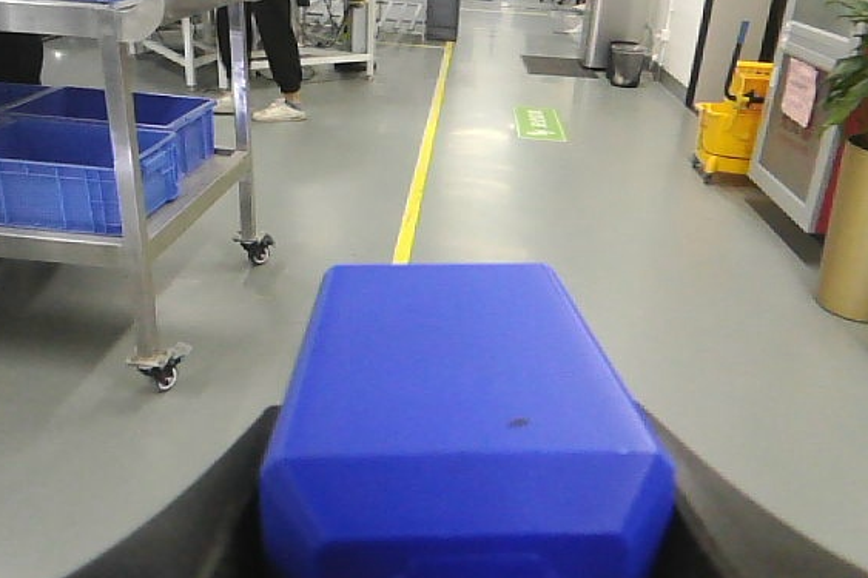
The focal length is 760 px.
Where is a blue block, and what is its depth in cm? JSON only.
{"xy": [464, 464], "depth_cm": 8.8}
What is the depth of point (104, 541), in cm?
140.0
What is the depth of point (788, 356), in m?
2.195
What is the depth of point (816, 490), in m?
1.678
